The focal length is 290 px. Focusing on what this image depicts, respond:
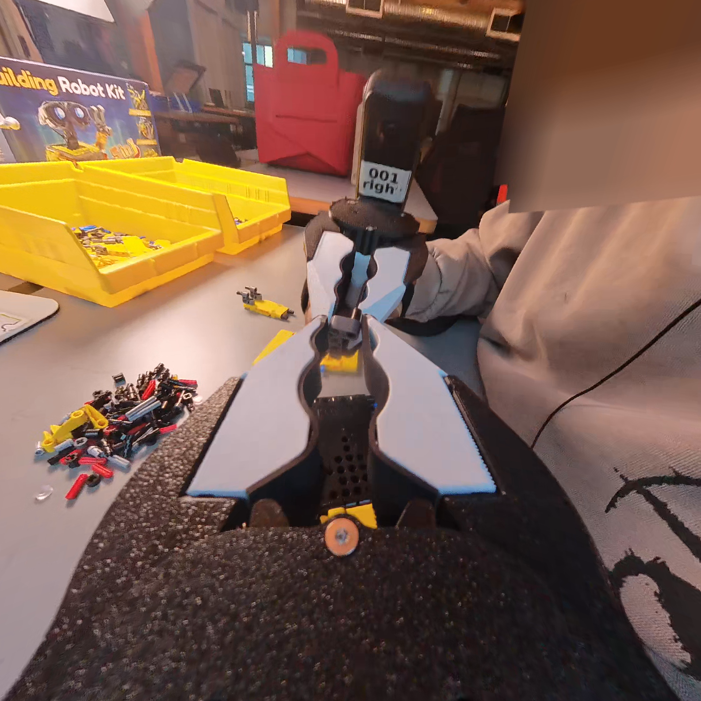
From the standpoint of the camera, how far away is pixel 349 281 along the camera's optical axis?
0.231m

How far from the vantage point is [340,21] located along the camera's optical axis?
4.816m

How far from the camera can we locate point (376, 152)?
0.214 metres

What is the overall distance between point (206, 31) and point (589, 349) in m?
6.072

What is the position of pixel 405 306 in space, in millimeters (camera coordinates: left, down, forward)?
(-45, -37, 245)

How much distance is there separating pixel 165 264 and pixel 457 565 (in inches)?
17.81

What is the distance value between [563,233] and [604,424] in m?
0.169

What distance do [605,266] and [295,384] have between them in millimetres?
237

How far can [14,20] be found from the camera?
0.424 m

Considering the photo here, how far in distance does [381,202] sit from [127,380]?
28.0 cm

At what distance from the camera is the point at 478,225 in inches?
40.50

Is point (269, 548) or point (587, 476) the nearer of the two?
point (269, 548)

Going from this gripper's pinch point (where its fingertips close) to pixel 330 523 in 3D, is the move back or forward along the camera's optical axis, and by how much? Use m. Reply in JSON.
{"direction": "back", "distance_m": 0.097}

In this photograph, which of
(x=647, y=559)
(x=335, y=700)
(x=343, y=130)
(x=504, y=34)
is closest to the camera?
(x=335, y=700)

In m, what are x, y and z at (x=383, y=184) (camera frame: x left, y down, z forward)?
(-0.026, -0.134, 0.237)

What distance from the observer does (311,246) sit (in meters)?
0.201

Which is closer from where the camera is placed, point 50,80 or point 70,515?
point 70,515

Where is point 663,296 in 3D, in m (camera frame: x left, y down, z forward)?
(-0.177, -0.030, 0.166)

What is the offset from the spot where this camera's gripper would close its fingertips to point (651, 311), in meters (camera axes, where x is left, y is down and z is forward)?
(-0.175, -0.008, 0.019)

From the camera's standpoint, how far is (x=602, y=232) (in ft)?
0.716

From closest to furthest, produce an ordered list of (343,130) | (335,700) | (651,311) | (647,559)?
1. (335,700)
2. (647,559)
3. (651,311)
4. (343,130)

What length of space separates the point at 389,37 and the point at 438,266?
6.691 meters

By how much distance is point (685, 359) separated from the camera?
15.3 cm

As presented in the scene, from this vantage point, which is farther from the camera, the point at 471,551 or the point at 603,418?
the point at 603,418

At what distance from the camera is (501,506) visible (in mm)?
61

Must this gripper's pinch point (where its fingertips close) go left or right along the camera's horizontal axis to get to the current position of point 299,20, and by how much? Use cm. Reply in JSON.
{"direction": "left", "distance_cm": 82.6}

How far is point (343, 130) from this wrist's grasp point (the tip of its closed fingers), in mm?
1003
